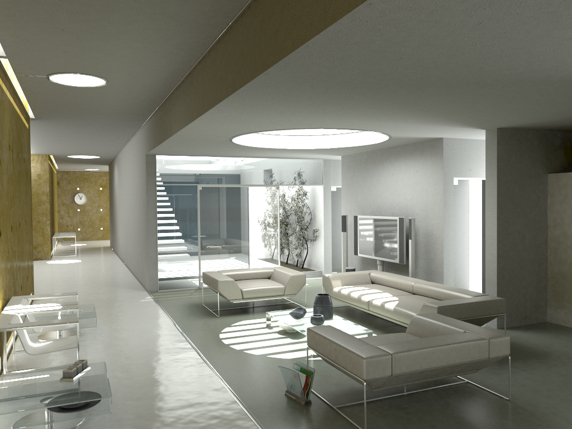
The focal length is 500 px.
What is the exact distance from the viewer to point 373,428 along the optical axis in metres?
3.81

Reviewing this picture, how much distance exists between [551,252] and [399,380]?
13.9ft

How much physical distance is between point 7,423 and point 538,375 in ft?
15.4

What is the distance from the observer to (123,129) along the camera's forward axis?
412 inches

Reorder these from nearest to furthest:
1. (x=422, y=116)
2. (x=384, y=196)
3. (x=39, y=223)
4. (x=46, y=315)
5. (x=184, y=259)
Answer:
(x=422, y=116)
(x=46, y=315)
(x=384, y=196)
(x=184, y=259)
(x=39, y=223)

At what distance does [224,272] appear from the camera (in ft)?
27.3

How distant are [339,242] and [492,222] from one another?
5.21 m

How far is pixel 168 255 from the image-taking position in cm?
991

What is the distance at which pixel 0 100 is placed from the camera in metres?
5.42

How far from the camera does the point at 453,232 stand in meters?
7.68

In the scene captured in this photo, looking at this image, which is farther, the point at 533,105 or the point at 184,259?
the point at 184,259

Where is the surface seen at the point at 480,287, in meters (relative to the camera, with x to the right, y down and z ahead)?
(3.20, 1.21, 8.14)

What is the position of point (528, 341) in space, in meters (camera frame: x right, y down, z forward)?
(2.97, 1.56, 6.08)

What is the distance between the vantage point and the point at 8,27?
4.34m

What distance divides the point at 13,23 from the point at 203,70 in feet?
5.92

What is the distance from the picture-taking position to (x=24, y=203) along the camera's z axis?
306 inches

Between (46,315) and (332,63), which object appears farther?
(46,315)

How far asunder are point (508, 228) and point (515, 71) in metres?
3.52

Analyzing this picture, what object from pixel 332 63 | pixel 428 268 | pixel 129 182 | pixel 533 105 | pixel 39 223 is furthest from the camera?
pixel 39 223

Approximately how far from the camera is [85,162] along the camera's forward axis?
18.5 metres

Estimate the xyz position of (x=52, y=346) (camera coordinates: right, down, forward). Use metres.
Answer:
(-2.28, 1.28, 4.84)

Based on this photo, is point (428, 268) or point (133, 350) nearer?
point (133, 350)

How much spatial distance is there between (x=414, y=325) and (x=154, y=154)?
6510 millimetres
